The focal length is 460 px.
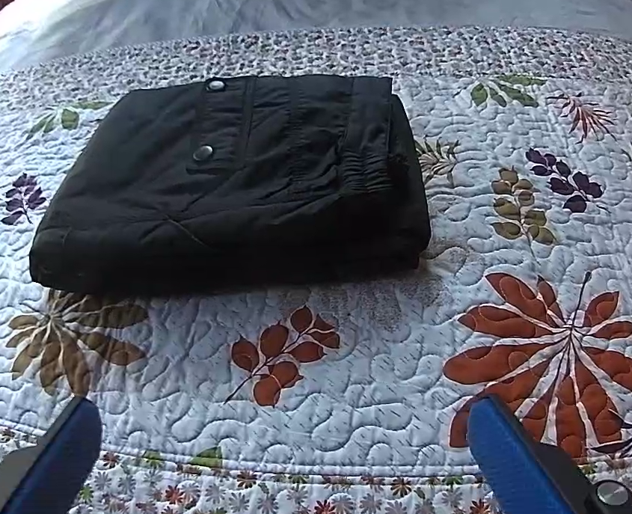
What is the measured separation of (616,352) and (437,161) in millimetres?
254

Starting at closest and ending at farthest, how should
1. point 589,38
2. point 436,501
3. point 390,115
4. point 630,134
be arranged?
point 436,501 < point 390,115 < point 630,134 < point 589,38

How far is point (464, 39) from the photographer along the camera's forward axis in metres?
0.616

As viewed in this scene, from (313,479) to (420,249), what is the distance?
0.185m

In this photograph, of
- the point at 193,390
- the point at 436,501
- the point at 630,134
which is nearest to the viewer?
the point at 436,501

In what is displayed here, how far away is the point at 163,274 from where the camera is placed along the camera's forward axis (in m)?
0.354

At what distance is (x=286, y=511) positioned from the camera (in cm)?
26.4

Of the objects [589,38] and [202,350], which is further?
[589,38]

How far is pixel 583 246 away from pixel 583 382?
132 millimetres

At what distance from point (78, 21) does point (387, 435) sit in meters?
1.001

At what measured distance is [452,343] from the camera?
326 mm

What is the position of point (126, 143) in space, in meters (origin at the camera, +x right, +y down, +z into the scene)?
(-0.174, -0.107, 0.396)

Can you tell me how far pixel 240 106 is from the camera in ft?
1.323

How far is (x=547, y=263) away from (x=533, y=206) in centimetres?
6.6

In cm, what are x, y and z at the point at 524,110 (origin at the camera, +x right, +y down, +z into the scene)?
(25.3, -17.6, 49.7)

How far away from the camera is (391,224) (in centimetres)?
34.1

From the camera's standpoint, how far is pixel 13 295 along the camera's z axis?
38.6cm

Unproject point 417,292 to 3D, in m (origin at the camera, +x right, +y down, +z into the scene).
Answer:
(0.080, 0.028, 0.356)

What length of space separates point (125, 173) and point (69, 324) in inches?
5.61

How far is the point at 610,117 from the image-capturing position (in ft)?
1.561

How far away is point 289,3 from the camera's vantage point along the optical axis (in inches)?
30.02

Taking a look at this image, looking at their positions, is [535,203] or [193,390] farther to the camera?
[535,203]
